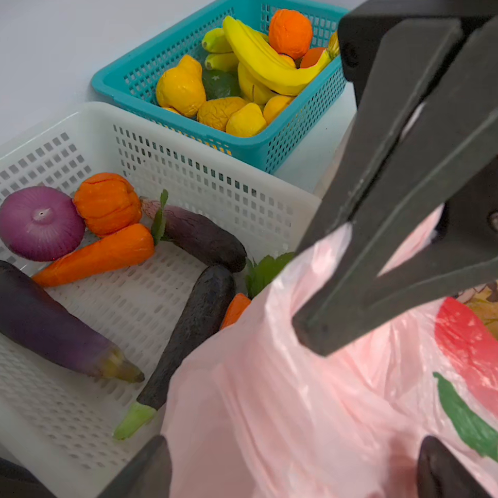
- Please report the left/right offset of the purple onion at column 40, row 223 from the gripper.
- 0.253m left.
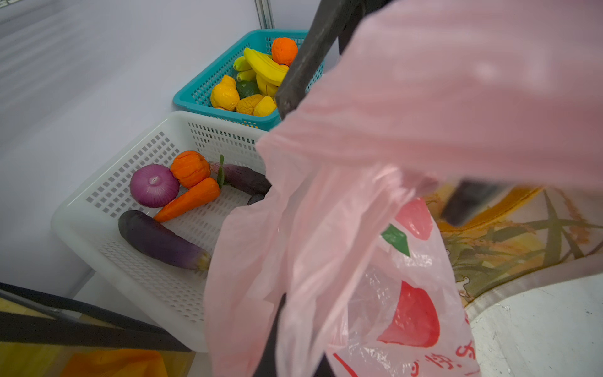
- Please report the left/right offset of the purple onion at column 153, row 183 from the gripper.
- 0.240m left.
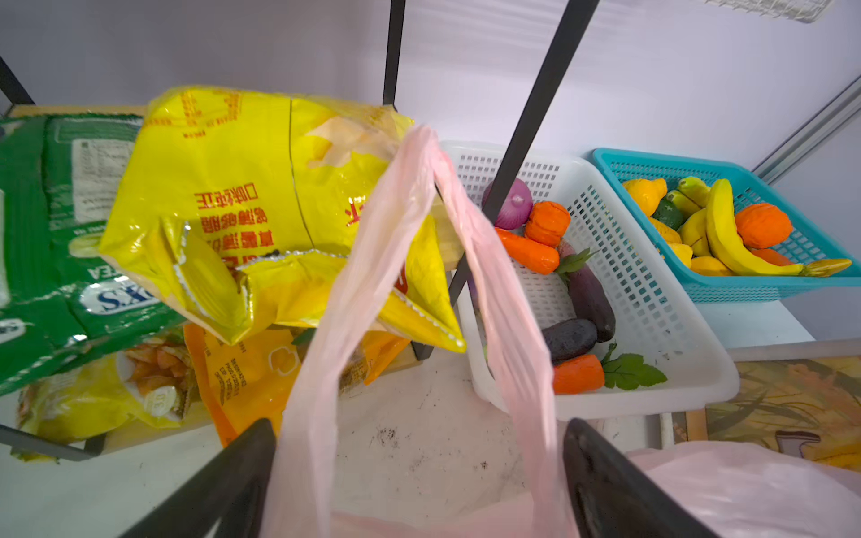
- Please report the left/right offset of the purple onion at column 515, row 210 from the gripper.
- 0.139m right.
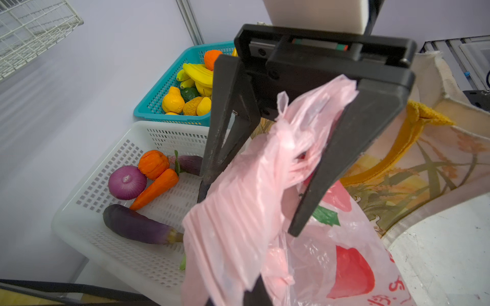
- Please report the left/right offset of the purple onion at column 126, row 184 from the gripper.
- 0.247m left.
